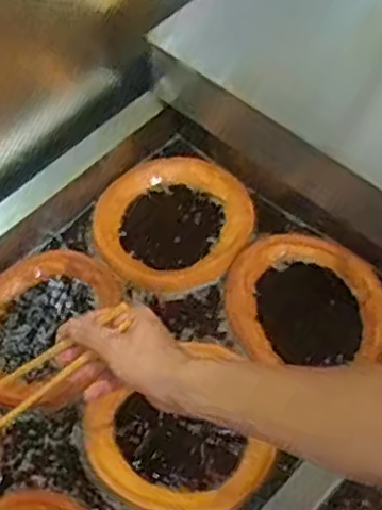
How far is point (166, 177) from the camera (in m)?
0.99
